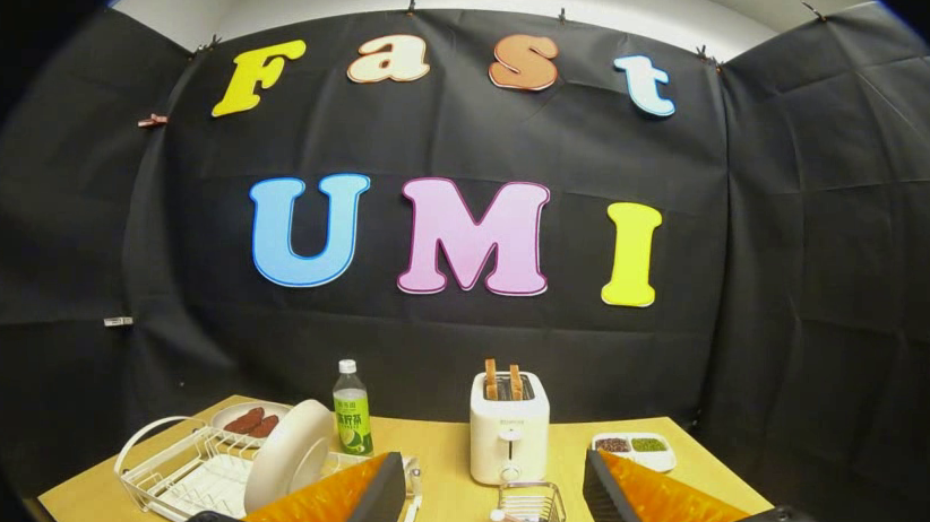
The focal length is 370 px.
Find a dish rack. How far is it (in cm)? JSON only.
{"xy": [530, 514], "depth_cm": 40.0}
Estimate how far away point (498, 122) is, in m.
0.84
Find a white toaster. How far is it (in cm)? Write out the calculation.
Position in the image: (509, 420)
Edge pixels: (470, 428), (548, 428)
Size in pixels = 548 - 470 = 78 px
True size: about 11.6 cm
Distance = focal length * true size / size in pixels = 370 * 11.6 / 78 = 55.0 cm
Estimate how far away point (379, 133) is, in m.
0.79
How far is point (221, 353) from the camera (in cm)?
81.5
